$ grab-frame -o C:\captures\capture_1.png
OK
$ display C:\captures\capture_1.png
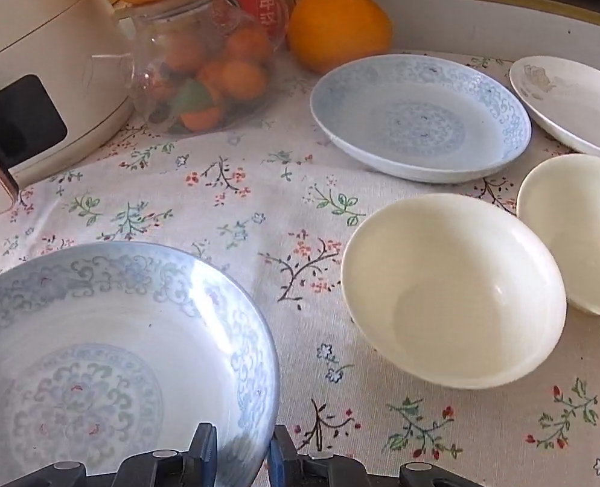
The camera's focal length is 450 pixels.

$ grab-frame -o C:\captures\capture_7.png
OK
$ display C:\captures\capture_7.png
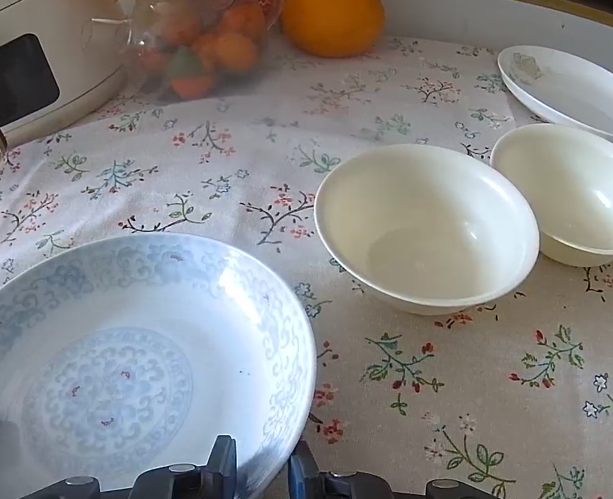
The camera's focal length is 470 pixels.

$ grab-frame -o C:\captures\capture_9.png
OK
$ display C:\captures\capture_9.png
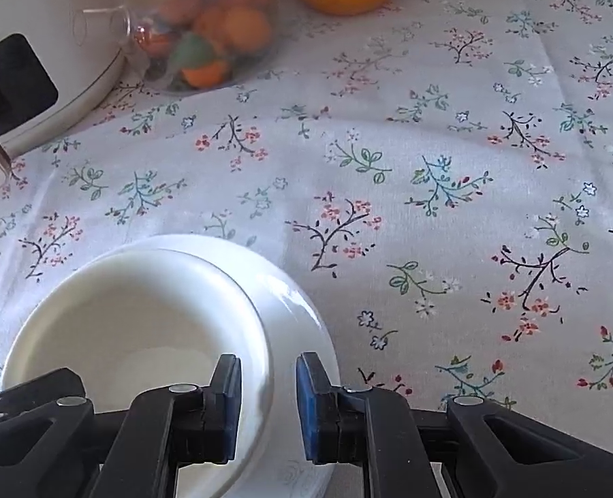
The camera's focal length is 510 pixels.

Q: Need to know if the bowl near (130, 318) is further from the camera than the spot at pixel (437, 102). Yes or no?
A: No
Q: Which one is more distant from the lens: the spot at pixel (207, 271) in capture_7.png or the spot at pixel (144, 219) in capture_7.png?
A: The spot at pixel (144, 219) in capture_7.png, by depth.
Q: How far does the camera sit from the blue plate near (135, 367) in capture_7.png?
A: It's about 17.6 centimeters away.
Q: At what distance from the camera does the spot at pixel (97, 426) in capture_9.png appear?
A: Roughly 8.3 centimeters.
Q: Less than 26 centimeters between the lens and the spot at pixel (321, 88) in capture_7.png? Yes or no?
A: No
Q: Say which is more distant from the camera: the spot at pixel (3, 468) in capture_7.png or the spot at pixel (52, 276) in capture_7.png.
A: The farther one is the spot at pixel (52, 276) in capture_7.png.
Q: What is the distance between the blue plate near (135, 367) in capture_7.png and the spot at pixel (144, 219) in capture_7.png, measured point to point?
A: Just about 13.9 centimeters.
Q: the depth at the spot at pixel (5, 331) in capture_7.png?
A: About 17.5 centimeters.
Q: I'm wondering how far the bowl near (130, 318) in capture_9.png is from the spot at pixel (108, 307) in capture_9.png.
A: I'd say 0.9 centimeters.
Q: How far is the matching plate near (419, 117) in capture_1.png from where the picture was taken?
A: Approximately 36.2 centimeters.
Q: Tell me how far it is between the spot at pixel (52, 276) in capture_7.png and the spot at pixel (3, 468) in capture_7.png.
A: Roughly 8.8 centimeters in a straight line.
